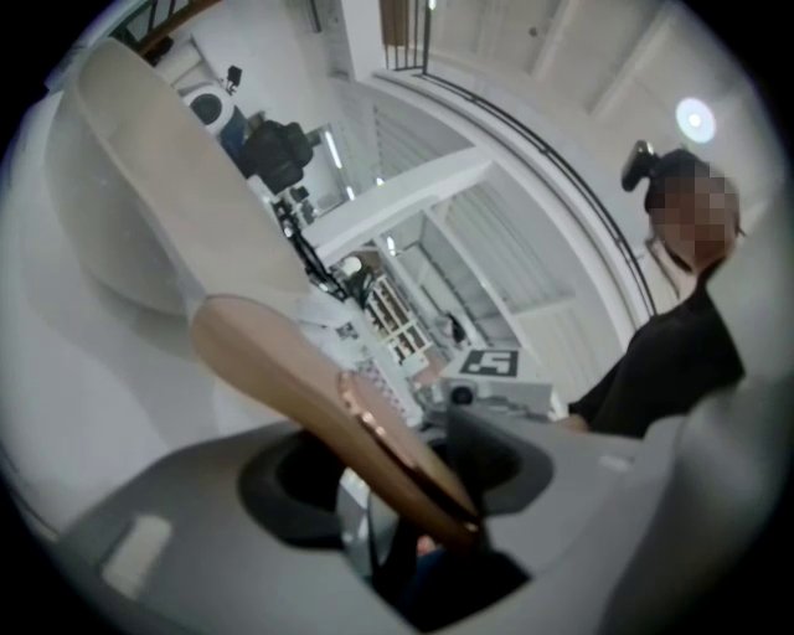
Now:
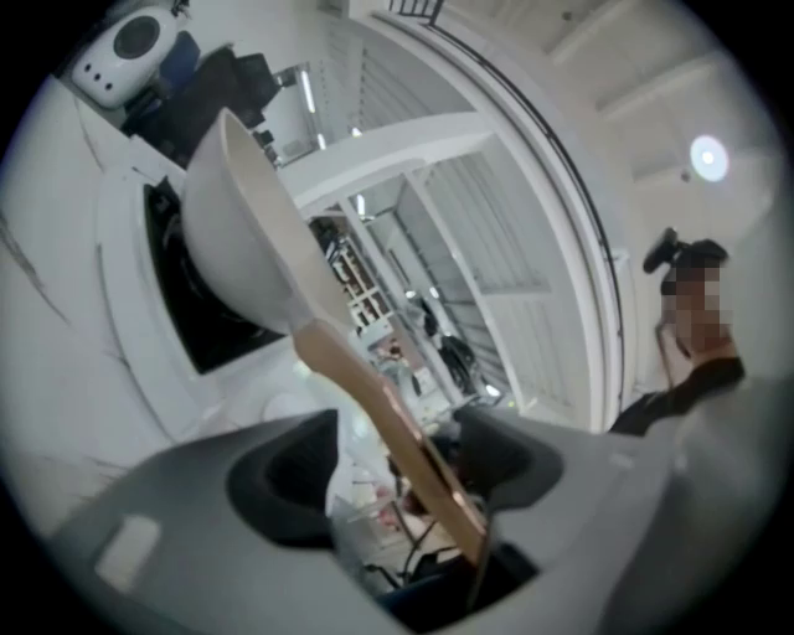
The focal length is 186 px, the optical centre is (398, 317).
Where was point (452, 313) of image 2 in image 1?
[482, 330]
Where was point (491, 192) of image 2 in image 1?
[504, 215]
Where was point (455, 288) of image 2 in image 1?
[479, 301]
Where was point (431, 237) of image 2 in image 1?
[452, 260]
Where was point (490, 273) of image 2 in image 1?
[517, 291]
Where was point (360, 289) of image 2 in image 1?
[395, 325]
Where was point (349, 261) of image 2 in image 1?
[383, 298]
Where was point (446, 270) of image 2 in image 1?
[469, 287]
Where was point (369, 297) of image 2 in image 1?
[404, 331]
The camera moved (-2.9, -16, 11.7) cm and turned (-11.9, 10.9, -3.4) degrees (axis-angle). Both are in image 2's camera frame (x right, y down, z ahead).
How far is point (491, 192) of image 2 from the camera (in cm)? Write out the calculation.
Match in image 1: (504, 215)
Lens distortion: too large to triangulate
Depth by eye: about 156.8 cm
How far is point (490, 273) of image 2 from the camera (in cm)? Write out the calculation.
Match in image 1: (517, 291)
Lens distortion: too large to triangulate
Depth by eye: about 233.5 cm
